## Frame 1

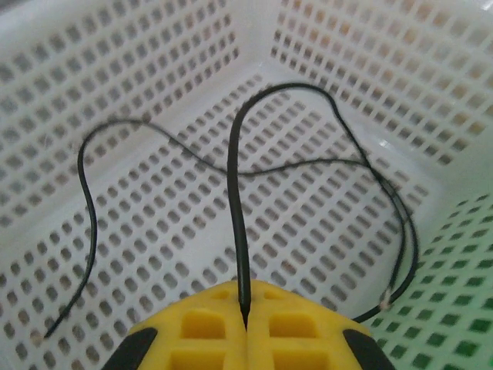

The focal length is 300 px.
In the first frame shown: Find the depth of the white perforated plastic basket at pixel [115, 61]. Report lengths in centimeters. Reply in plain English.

Roughly 19.2 cm.

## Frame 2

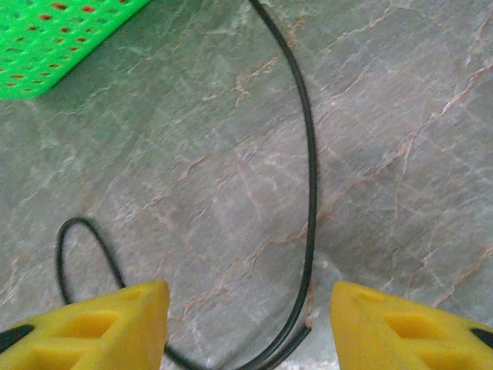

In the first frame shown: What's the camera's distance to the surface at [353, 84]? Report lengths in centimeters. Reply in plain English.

22.2 cm.

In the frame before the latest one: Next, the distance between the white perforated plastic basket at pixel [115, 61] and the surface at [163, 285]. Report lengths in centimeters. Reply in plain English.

Approximately 14.4 cm.

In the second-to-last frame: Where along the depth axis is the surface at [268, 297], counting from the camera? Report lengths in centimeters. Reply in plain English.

8.0 cm from the camera.

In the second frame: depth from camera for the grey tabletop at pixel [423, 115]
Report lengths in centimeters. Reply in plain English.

11.3 cm from the camera.

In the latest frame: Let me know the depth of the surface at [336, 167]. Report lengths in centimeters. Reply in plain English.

12.4 cm.

